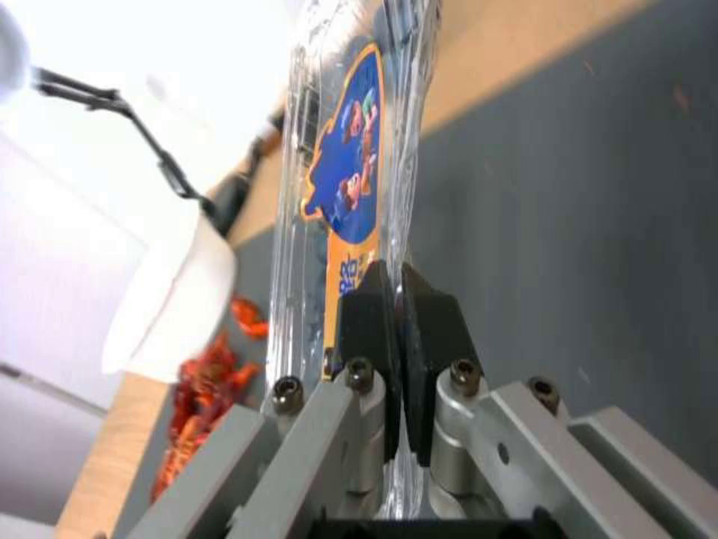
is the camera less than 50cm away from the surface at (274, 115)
No

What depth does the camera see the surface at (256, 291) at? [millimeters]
499mm

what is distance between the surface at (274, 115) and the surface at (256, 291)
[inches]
13.4in

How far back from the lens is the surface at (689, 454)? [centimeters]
14.6cm

